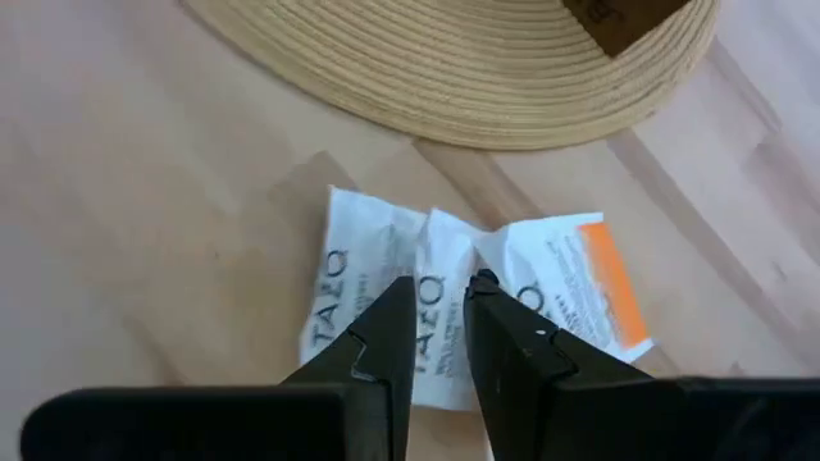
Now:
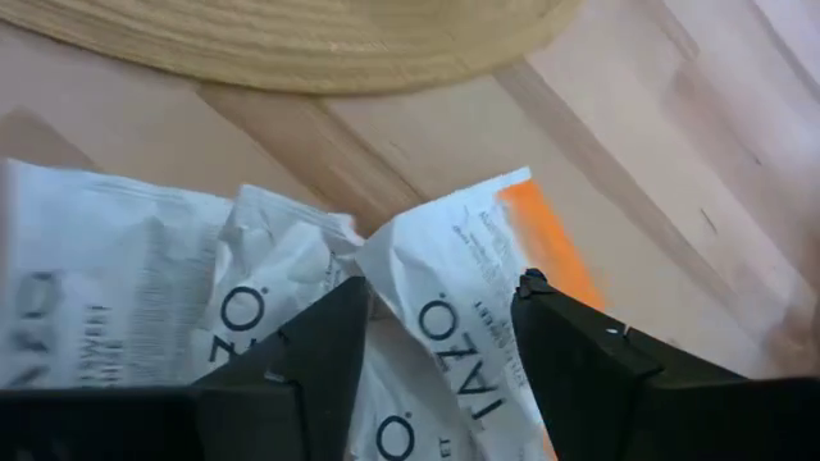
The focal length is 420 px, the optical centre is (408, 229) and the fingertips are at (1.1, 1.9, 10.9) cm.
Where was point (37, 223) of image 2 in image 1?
[338, 222]
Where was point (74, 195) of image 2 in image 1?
[354, 207]
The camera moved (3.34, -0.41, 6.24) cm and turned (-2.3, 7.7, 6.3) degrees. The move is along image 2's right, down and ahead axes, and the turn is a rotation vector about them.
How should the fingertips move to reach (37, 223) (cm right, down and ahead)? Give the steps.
Same point in image 1: (338, 222)
Lens distortion: small
With the camera's turn undone = (338, 222) rotated by (2.3, -7.7, -6.3) degrees = (277, 216)
Shift in x = 277 - 37 = 240 px
Pixels from centre = 277 - 408 = -131 px
Depth = (focal length · move right - pixels from centre · move ahead) / shift = (420 · 3.34 - (-131) · 6.24) / 240 = (1402.8 - (-817.44)) / 240 = 2220.24 / 240 = 9.3 cm
Right of the camera = (x - centre x) · depth / focal length = (37 - 408) · 9.3 / 420 = -8.2 cm
Down from the camera = (y - centre y) · depth / focal length = (223 - 229) · 9.3 / 420 = -0.1 cm
From the fingertips = (right, down, depth) - fingertips = (-8.2, -0.1, 9.3) - (1.1, 1.9, 10.9) = (-9.3, -2.0, -1.6) cm
Between the fingers? no
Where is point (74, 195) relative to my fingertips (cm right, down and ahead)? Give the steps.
Same point in image 1: (354, 207)
Lens distortion: small
With the camera's turn undone = (354, 207) rotated by (2.3, -7.7, -6.3) degrees = (292, 199)
Shift in x = 292 - 74 = 218 px
Pixels from centre = 292 - 408 = -116 px
Depth = (focal length · move right - pixels from centre · move ahead) / shift = (420 · 3.34 - (-116) · 6.24) / 218 = (1402.8 - (-723.84)) / 218 = 2126.64 / 218 = 9.8 cm
Right of the camera ≈ -8.0 cm
Down from the camera ≈ -0.8 cm
From the fingertips = (right, down, depth) - fingertips = (-8.0, -0.8, 9.8) - (1.1, 1.9, 10.9) = (-9.1, -2.7, -1.1) cm
Between the fingers? no
